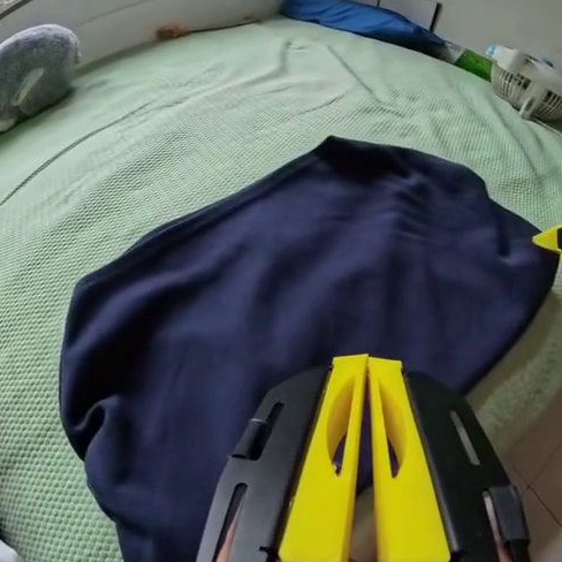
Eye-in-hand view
**Question:** From the camera, how far is the surface at (253, 111)?
**Answer:** 0.546 m

**Question:** Checking: how far is the navy short sleeve at (295, 302) from my camera right now?
**Answer:** 0.286 m

**Question:** If I'm looking through this camera, how far away is the surface at (161, 171)?
**Answer:** 0.456 m

**Question:** Camera-to-surface at (552, 160) range?
**Answer:** 0.495 m

